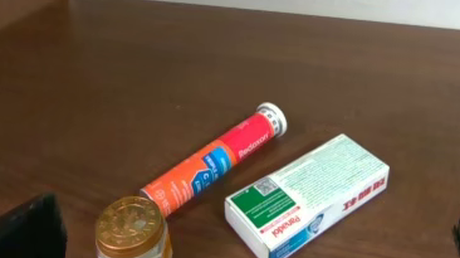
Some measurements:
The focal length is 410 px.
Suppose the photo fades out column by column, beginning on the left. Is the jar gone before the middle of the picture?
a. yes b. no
a
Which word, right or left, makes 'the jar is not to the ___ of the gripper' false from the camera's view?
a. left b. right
a
